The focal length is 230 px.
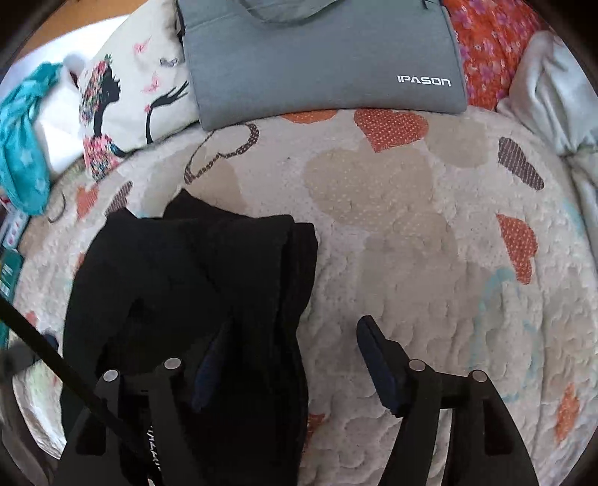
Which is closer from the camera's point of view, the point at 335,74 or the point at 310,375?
the point at 310,375

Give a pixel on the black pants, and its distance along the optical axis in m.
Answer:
(194, 299), 0.122 m

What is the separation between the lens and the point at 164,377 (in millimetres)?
60

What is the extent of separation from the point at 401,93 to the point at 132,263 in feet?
1.066

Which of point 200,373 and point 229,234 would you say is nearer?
point 200,373

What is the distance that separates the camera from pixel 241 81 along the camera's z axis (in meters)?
0.248

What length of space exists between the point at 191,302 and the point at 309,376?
82 millimetres

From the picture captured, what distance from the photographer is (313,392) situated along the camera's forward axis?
0.367 feet

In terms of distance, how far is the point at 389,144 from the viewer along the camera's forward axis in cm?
20.2

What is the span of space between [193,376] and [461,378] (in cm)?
10.2

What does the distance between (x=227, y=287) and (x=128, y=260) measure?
3.27 inches

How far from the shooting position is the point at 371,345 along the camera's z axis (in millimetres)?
91

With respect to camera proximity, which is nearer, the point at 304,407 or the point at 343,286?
the point at 304,407

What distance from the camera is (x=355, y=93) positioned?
23.4cm

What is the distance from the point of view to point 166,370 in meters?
0.064

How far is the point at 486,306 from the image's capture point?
0.114 m

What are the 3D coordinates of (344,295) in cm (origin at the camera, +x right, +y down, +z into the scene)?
(2.9, 3.3, 14.0)

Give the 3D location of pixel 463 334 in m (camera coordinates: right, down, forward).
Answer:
(0.105, 0.056, 0.110)
